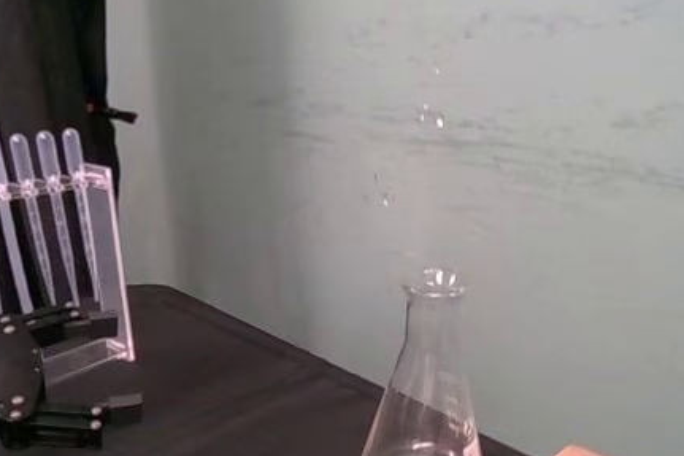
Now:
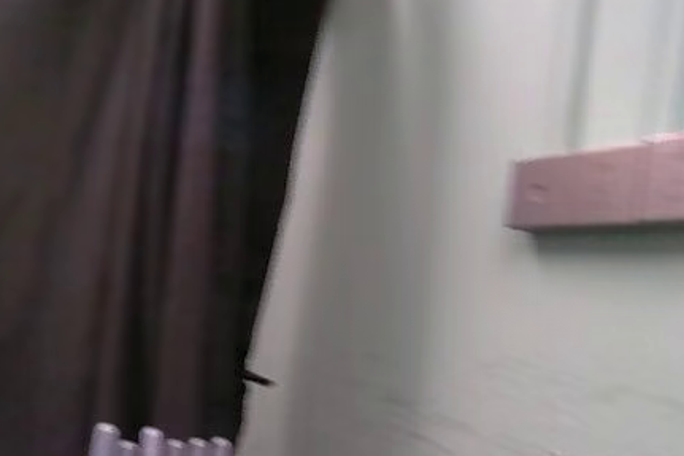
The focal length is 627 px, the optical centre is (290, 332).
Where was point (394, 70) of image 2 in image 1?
out of view
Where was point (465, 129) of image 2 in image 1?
out of view
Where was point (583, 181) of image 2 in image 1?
out of view
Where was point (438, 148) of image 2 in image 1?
out of view
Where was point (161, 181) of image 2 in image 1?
out of view
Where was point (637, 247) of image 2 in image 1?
out of view
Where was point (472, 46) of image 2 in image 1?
out of view
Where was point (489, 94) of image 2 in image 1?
out of view
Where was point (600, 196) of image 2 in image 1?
out of view
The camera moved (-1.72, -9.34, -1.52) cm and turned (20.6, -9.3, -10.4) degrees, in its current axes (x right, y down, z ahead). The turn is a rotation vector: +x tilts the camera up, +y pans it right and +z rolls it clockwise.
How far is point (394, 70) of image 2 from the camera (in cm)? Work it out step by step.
Same point in image 1: out of view, so can't triangulate
Estimated depth ~ 103.0 cm
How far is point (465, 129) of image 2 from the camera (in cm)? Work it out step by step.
Same point in image 1: out of view, so can't triangulate
Estimated depth ~ 89.9 cm
